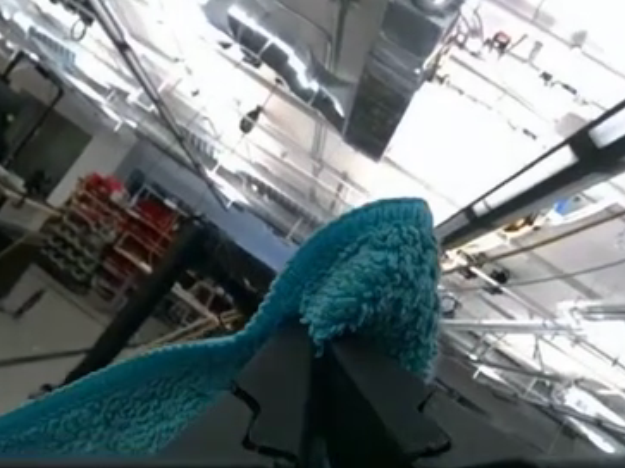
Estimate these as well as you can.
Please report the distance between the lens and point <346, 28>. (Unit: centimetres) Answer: 360.6 cm.
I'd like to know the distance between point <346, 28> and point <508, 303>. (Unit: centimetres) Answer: 302.2 cm.
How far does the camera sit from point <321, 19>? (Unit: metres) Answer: 3.691 m.
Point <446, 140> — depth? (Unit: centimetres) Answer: 396.2 cm.
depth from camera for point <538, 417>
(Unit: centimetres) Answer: 510.0 cm.
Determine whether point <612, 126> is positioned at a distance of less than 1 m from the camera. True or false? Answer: False.
